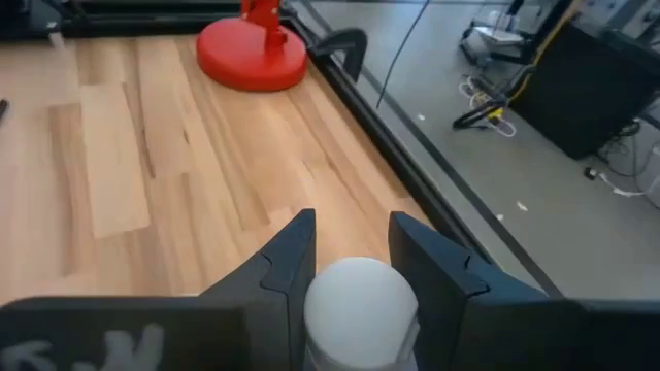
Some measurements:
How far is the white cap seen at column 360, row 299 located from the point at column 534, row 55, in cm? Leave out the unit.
256.8
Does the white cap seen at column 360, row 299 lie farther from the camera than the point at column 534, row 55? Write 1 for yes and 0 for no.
0
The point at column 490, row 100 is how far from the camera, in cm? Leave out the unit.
197.0
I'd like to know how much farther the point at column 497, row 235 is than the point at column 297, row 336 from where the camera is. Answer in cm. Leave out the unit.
138.3
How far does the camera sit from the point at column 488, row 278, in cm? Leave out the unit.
6.4
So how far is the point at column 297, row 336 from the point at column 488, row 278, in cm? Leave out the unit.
4.2
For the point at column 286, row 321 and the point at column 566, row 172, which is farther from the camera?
point at column 566, row 172
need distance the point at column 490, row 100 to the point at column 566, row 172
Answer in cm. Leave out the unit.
58.1
